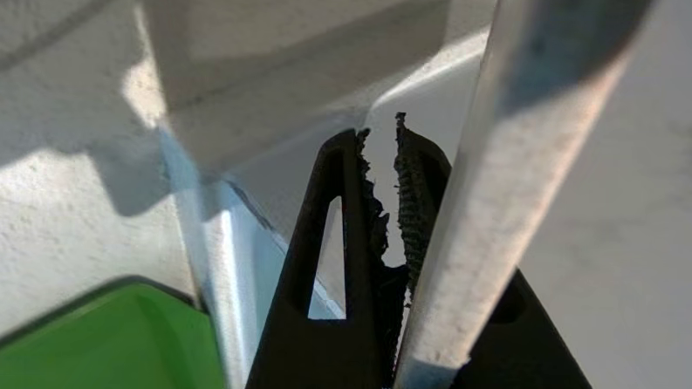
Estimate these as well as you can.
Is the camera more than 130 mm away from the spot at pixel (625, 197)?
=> yes
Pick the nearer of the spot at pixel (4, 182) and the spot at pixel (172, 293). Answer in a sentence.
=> The spot at pixel (4, 182) is in front.
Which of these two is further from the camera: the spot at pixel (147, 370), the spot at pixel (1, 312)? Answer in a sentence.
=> The spot at pixel (147, 370) is the farther one.
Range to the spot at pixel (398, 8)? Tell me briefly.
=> Around 346 mm.
